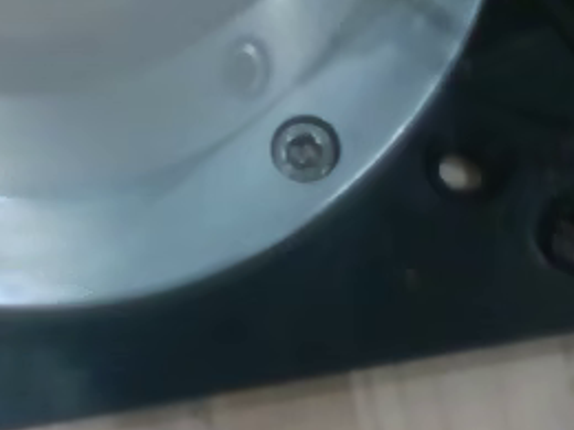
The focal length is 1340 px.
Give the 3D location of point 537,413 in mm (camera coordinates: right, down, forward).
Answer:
(33, 26, 181)

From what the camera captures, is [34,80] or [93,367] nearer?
[34,80]

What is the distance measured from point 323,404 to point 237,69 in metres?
0.046

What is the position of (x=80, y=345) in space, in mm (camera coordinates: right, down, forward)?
(-27, 17, 177)

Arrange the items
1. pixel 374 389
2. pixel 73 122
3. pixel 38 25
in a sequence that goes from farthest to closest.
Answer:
1. pixel 374 389
2. pixel 73 122
3. pixel 38 25

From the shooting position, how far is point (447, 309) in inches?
7.10

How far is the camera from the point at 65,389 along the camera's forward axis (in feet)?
0.575

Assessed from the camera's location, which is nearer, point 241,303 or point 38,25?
point 38,25

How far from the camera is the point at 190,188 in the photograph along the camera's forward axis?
6.73 inches

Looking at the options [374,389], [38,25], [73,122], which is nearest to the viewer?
[38,25]

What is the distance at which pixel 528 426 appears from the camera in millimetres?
181

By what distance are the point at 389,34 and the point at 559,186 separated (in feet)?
0.103

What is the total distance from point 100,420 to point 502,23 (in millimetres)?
77

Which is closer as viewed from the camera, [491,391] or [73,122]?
[73,122]

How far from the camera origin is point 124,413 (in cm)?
17.8

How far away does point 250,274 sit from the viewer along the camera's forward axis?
18.0cm

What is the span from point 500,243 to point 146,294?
0.048m

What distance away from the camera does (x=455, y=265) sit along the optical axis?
18.2 cm

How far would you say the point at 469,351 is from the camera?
18.1 cm

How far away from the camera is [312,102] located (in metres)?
0.174

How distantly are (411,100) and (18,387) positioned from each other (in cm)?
6.3

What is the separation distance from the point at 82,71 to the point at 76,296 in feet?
0.105

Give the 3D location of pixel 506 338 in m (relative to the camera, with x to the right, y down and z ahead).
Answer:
(0.029, 0.016, 0.180)
